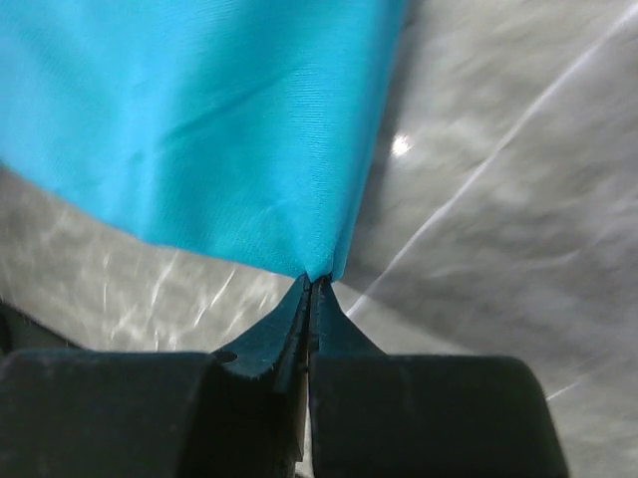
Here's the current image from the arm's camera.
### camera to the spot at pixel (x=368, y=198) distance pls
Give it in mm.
From where the picture was taken, the spot at pixel (x=368, y=198) is about 138 millimeters away.

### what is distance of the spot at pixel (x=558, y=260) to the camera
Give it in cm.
In camera coordinates, the spot at pixel (x=558, y=260) has a depth of 12.0 centimeters.

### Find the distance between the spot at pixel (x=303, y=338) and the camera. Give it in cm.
The distance from the camera to the spot at pixel (x=303, y=338) is 9.0 centimeters.

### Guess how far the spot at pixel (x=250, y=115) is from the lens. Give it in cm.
The spot at pixel (x=250, y=115) is at a depth of 13.3 centimeters.

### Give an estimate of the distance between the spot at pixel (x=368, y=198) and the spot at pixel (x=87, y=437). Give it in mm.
Straight-line distance, the spot at pixel (x=368, y=198) to the spot at pixel (x=87, y=437): 116 millimeters.

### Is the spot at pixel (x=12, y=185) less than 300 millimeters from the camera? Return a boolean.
true

